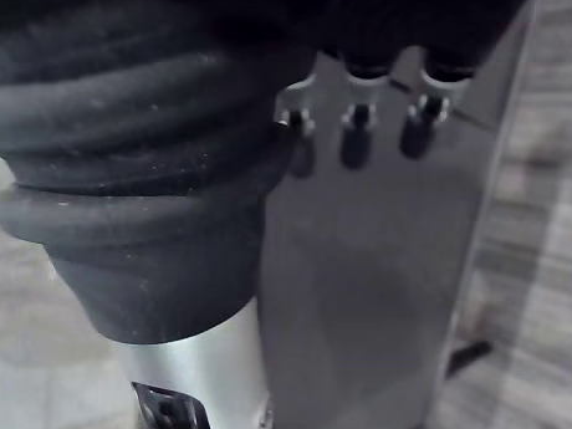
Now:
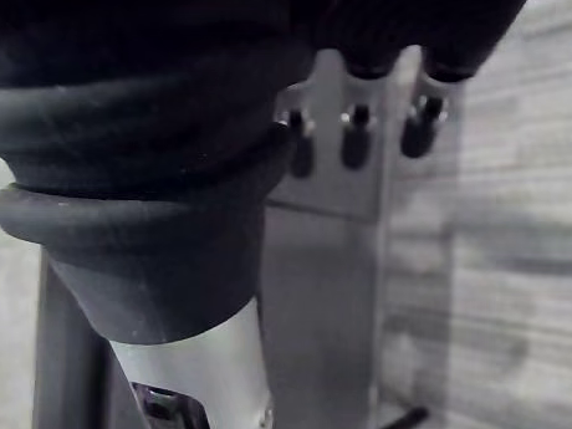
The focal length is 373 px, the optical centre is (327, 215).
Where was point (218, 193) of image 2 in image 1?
on the gripper
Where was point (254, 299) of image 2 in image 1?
on the gripper
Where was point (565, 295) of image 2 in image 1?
out of view
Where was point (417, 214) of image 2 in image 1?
[520, 136]
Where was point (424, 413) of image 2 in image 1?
[486, 348]
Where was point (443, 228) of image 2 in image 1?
[551, 154]
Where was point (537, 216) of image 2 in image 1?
out of view
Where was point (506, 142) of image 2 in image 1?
out of view
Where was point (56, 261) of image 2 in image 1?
on the gripper
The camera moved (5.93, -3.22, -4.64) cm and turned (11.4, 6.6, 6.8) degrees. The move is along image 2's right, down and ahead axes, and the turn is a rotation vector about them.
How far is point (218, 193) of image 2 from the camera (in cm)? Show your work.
Same point in image 1: it moves with the camera, so can't triangulate
Estimated depth ≈ 6.0 cm
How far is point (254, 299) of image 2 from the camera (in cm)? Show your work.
Same point in image 1: it moves with the camera, so can't triangulate
Estimated depth ≈ 8.3 cm
